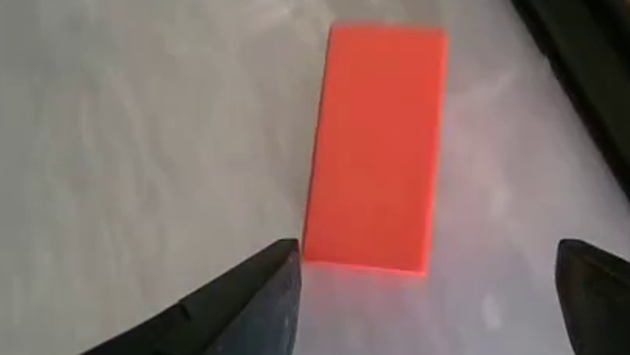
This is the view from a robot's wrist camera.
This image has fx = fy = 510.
**Is the red-orange block @ (x=375, y=149) outside the sphere of radius 4 centimeters centered on the gripper fingertips? Write 1 for yes and 0 for no.**
0

**Getting the red-orange block @ (x=375, y=149) to the dark rail @ (x=610, y=88) means moving it which way on screen, right or left?**
Right.

**Quick check: if the gripper pushes 5 centimeters straight ahead, do the fingertips stop short of the dark rail @ (x=610, y=88)? Write 1 for yes and 0 for no.**
0

**In screen terms, is the dark rail @ (x=610, y=88) up or down from the red-orange block @ (x=375, y=149)?**
Up.

